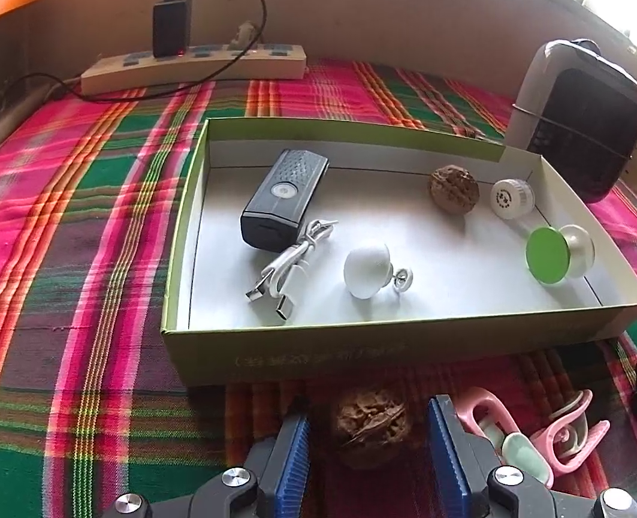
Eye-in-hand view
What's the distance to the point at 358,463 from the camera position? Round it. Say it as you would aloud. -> ten centimetres
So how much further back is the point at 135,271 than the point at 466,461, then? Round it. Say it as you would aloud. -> nine centimetres
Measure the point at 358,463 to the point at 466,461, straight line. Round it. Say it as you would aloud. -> four centimetres
